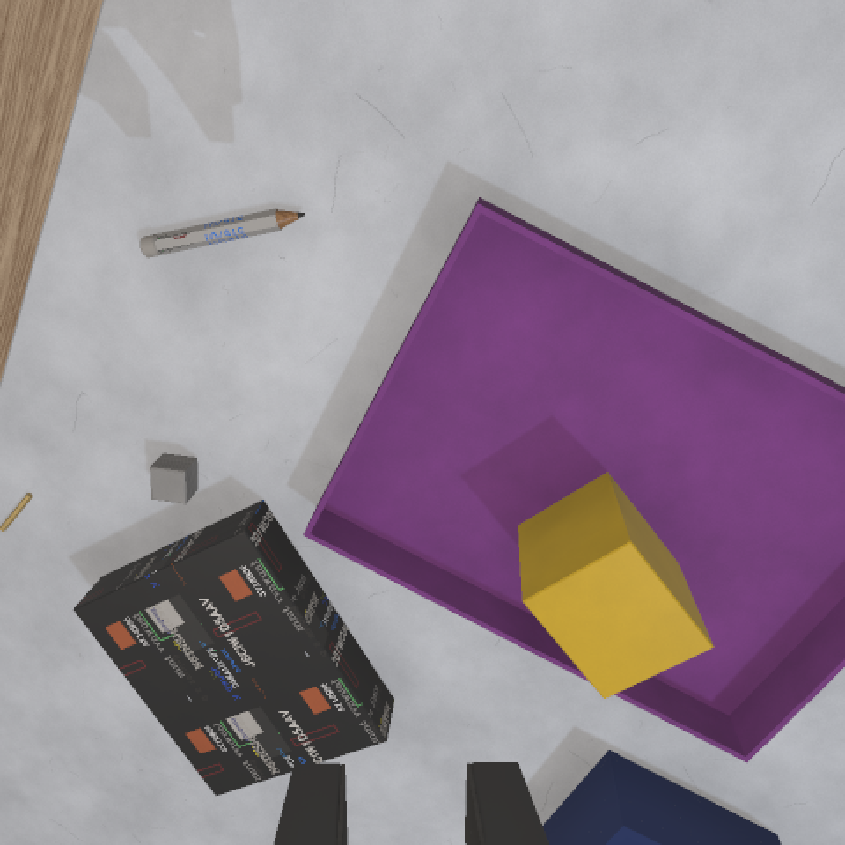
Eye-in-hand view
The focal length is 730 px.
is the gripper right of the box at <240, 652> Yes.
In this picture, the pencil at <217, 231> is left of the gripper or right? left
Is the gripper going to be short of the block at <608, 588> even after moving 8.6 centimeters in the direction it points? Yes.
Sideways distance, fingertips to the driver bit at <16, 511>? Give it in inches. 9.1 to the left
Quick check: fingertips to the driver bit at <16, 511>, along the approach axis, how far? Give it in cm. 31.0
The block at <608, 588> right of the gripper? Yes.
